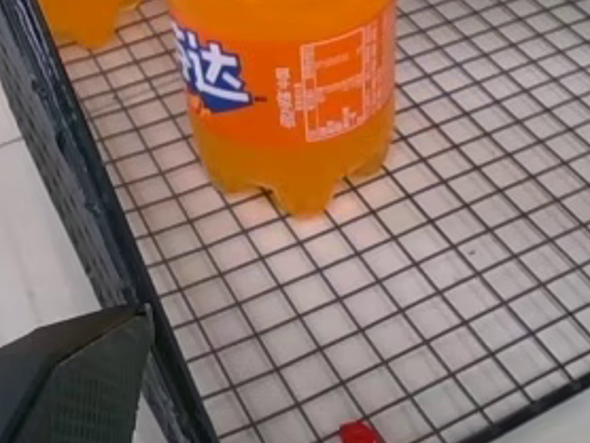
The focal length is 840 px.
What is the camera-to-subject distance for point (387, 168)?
274 mm

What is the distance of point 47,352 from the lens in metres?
0.081

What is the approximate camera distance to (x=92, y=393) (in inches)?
3.36

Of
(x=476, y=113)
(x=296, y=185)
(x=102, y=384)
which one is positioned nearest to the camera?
(x=102, y=384)

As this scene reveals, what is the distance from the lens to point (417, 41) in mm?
319

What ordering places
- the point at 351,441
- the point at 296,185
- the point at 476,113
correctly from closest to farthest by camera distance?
1. the point at 351,441
2. the point at 296,185
3. the point at 476,113

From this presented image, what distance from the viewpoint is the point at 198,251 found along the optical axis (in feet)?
0.838

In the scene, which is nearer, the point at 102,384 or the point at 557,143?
the point at 102,384

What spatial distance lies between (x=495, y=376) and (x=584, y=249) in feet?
0.174

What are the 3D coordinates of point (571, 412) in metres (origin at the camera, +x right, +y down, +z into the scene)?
(0.070, 0.048, 0.207)

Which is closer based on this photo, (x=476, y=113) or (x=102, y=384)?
(x=102, y=384)

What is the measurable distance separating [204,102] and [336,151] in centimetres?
3.9

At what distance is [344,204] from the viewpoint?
0.264 metres

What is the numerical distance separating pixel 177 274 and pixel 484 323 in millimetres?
90

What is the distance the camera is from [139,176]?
0.909 feet

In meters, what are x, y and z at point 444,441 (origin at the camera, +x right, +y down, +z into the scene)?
(0.037, 0.054, 0.203)

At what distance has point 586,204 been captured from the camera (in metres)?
0.254

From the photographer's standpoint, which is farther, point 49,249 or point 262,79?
point 49,249

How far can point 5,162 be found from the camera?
0.281 meters

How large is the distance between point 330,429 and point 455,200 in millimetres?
88

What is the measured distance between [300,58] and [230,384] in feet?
0.285

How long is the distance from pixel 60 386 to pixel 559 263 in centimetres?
19.0

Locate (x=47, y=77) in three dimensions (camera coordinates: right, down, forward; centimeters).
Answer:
(-3.0, -1.8, 10.6)
